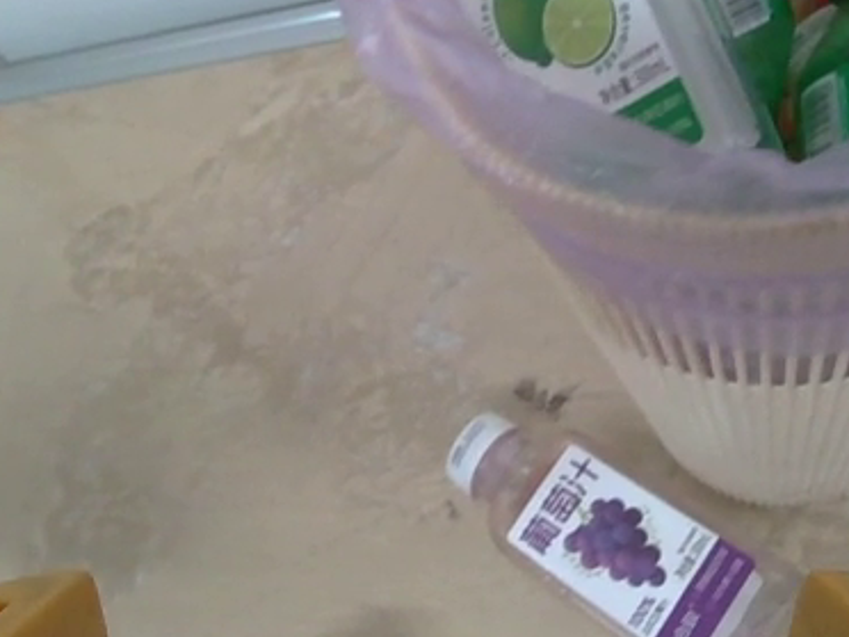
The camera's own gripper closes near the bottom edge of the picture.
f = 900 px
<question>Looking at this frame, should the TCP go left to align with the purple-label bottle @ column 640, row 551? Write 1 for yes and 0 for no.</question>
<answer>0</answer>
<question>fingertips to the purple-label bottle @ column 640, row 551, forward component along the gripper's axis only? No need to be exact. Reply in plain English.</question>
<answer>In the gripper's forward direction, the gap from the tips to the purple-label bottle @ column 640, row 551 measures 220 millimeters.</answer>
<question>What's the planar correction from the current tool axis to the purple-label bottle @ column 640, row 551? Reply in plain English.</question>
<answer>The alignment correction needed for the purple-label bottle @ column 640, row 551 in the tool frame is 81 millimeters right and 196 millimeters down.</answer>
